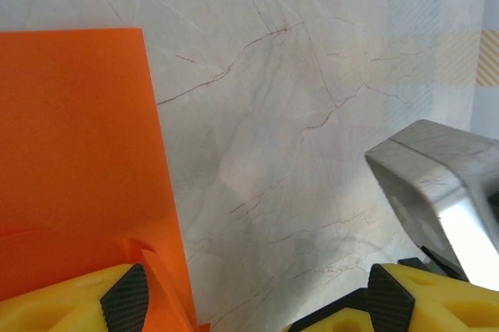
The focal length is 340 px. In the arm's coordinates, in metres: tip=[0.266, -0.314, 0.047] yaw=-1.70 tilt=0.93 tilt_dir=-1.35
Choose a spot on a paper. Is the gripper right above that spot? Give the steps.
Paper: at (67, 143)
Where the gripper would land: (191, 254)
Error right in the image ≈ -0.034 m
Error up in the image ≈ 0.040 m
Image right, in the arm's axes = (cos(yaw), sin(yaw)) = (cos(-1.70), sin(-1.70)) = (-0.129, -0.992)
Image up, in the arm's axes = (-sin(yaw), cos(yaw)) = (0.992, -0.129)
Move = error right × image right + error up × image up = -0.034 × (-0.129, -0.992) + 0.040 × (0.992, -0.129) = (0.044, 0.029) m
Target = tip + move = (0.266, -0.314) + (0.044, 0.029) = (0.310, -0.285) m
Distance to move = √(0.044² + 0.029²) = 0.053 m
Lined up (within 0.02 m)? 0.053 ≥ 0.02, so no
